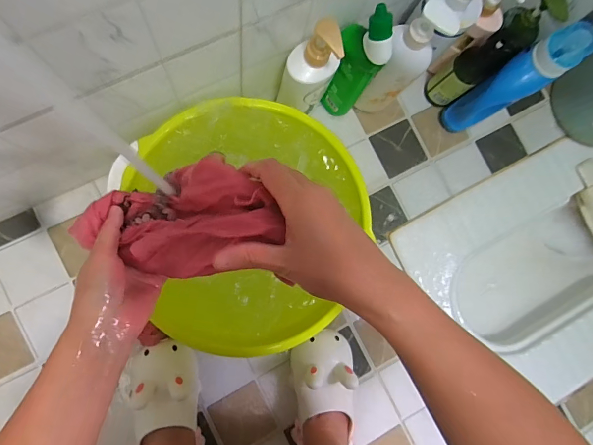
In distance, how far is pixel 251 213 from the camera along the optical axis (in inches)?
11.00

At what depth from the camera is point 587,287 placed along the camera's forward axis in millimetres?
832

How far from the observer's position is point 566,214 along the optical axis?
884mm

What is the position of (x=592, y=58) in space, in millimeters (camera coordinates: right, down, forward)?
(568, -315, 713)

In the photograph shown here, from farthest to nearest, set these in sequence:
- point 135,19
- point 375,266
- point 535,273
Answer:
point 535,273
point 135,19
point 375,266

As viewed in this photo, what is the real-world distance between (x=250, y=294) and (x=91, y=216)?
26.0cm

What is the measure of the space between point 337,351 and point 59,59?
55.8 centimetres

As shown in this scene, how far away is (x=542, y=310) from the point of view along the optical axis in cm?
80.0

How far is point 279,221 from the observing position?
27.4 centimetres

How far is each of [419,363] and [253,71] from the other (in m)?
0.47

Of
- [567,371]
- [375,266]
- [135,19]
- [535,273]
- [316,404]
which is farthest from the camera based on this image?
[535,273]

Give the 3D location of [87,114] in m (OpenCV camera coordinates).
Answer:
(-0.254, -0.131, 0.414)

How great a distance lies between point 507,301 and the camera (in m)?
0.82

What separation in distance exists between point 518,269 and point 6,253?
1031 millimetres

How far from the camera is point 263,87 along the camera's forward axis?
606mm

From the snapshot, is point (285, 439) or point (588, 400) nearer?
point (285, 439)

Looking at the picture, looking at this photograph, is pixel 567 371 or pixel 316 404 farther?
pixel 567 371

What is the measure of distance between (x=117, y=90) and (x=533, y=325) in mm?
882

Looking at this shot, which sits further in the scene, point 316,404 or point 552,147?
point 552,147

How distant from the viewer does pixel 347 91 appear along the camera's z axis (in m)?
0.60

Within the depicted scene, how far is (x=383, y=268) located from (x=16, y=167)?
0.50m

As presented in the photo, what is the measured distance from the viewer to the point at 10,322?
55.6 cm

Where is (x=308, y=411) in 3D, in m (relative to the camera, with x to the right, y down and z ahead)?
(0.019, 0.309, 0.574)
